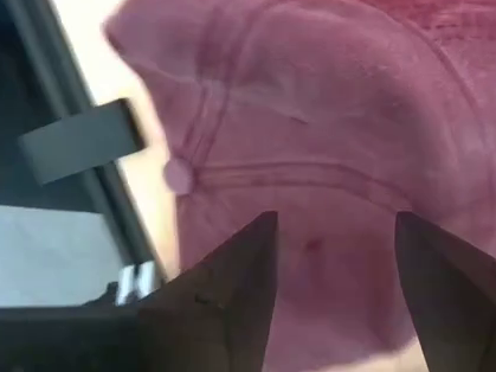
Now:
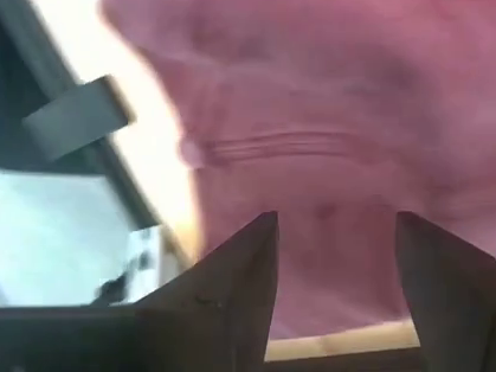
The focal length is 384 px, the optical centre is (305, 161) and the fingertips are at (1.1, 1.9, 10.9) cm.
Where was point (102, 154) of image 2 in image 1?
[104, 180]
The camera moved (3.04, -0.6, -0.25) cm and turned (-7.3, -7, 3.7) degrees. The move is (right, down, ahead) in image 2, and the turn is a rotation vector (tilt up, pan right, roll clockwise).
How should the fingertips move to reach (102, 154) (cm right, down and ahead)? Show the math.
In image 1: (104, 180)
Lens distortion: small
Corrected for the turn = (104, 180) rotated by (7.3, 7, -3.7) degrees = (160, 142)
Parallax in x = 160 − 102 = 58 px
Pixels from centre = 160 − 305 = -145 px
Depth = (focal length × move right − pixels from centre × move ahead) ÷ parallax = (384 × 3.04 − (-145) × (-0.25)) ÷ 58 = (1167.36 − 36.25) ÷ 58 = 1131.11 ÷ 58 = 19.5 cm
Right of the camera = (x − centre x) × depth ÷ focal length = (102 − 305) × 19.5 ÷ 384 = -10.3 cm
Down from the camera = (y − centre y) × depth ÷ focal length = (154 − 161) × 19.5 ÷ 384 = -0.4 cm
Offset = (right, down, depth) − fingertips = (-10.3, -0.4, 19.5) − (1.1, 1.9, 10.9) = (-11.4, -2.3, 8.6) cm
Between the fingers? no
